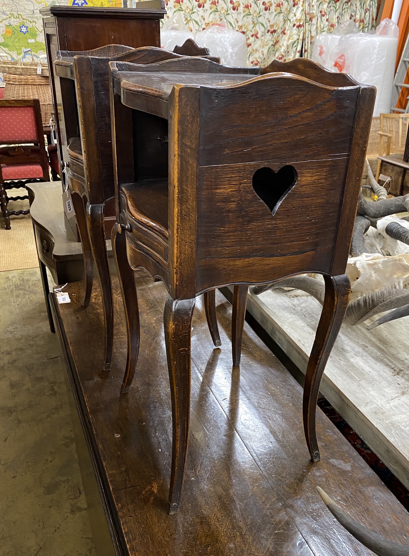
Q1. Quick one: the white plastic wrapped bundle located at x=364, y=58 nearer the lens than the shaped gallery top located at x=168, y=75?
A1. no

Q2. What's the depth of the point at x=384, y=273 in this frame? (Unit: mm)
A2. 1941 mm

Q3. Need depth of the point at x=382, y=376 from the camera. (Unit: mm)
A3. 1669 mm

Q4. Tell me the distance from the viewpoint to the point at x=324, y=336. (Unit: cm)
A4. 131.3 cm

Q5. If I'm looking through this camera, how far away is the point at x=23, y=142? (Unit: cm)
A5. 352.3 cm

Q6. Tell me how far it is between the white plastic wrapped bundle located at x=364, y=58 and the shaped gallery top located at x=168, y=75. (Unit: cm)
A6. 316.9 cm

